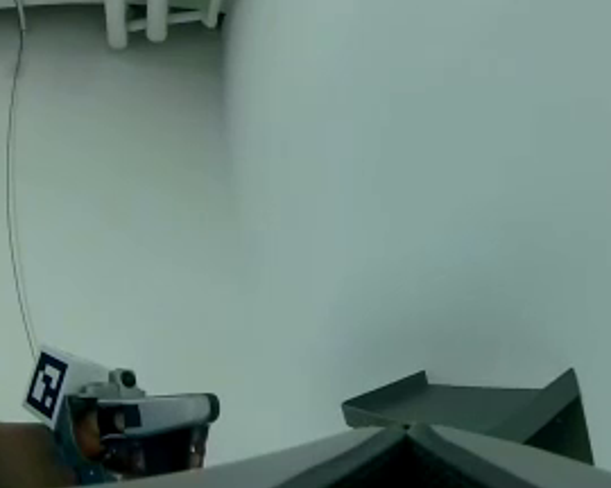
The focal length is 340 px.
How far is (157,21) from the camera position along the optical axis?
131.7 cm

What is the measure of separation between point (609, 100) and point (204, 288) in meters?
1.24

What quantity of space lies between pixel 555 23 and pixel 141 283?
128.4 centimetres

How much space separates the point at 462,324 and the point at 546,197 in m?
0.14

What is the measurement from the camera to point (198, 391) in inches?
44.06

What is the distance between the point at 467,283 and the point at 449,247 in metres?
0.04

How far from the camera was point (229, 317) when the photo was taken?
1224mm

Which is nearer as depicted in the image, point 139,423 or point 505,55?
point 505,55

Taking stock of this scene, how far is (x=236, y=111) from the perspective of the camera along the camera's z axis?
118.1cm

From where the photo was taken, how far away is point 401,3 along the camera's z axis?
1.017ft

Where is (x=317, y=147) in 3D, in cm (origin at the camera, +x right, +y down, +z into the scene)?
(1.5, -15.0, 53.7)

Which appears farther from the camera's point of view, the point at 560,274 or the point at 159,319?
the point at 159,319

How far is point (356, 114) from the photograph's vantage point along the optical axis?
0.41 m

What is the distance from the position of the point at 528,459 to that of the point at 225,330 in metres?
1.21

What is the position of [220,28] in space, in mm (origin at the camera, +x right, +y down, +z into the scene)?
(-465, -1037, 1597)

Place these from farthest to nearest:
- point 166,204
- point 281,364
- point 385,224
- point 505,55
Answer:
1. point 166,204
2. point 281,364
3. point 385,224
4. point 505,55

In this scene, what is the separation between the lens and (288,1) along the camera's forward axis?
653mm

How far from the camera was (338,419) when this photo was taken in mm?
579

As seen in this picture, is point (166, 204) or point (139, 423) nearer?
point (139, 423)

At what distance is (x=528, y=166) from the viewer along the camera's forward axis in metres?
0.19

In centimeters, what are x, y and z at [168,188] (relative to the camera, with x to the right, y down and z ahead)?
(-51.6, -20.4, 132.1)

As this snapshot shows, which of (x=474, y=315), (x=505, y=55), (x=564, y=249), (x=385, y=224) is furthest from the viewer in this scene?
(x=385, y=224)

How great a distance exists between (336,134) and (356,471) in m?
0.45
